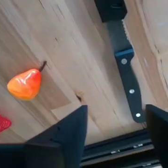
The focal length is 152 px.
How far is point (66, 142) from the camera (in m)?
0.062
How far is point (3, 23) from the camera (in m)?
0.145
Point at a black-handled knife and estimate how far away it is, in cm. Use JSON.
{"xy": [126, 77], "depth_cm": 16.3}
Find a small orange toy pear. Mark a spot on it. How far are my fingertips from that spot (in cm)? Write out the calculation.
Where the fingertips would meet: at (119, 109), depth ≈ 10.9 cm
Small orange toy pear: at (25, 84), depth ≈ 16.0 cm
Ahead = object depth - fingertip depth = 16.0 - 10.9 = 5.1 cm
Right of the fingertips ≈ -9.6 cm
Down from the fingertips ≈ -1.8 cm
Distance = √(ahead² + right² + down²) = √(5.1² + (-9.6)² + (-1.8)²) = 11.0 cm
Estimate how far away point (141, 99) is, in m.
0.180
